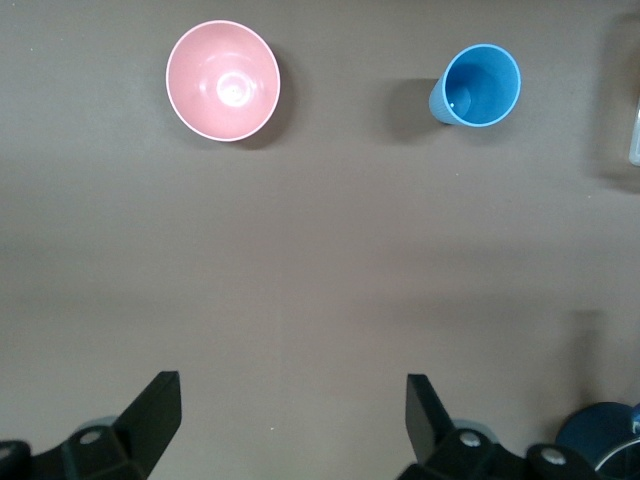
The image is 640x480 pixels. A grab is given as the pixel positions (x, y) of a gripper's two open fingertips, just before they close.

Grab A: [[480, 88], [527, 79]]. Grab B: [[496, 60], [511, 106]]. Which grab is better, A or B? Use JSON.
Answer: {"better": "A", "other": "finger_hits_object"}

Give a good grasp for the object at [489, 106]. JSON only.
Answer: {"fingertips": [[454, 132], [461, 48]]}

